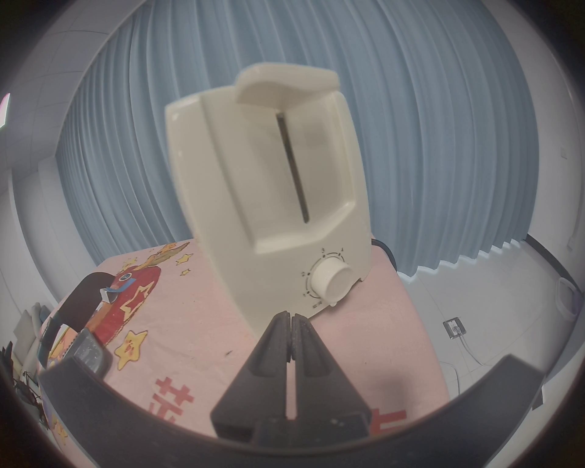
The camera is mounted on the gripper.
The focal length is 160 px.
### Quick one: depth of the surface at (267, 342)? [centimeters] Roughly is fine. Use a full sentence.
The camera sees the surface at (267, 342) at a depth of 6 cm.

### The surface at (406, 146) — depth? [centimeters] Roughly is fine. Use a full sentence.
The camera is separated from the surface at (406, 146) by 63 cm.

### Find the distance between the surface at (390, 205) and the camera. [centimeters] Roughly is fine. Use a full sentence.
The surface at (390, 205) sits 78 cm from the camera.

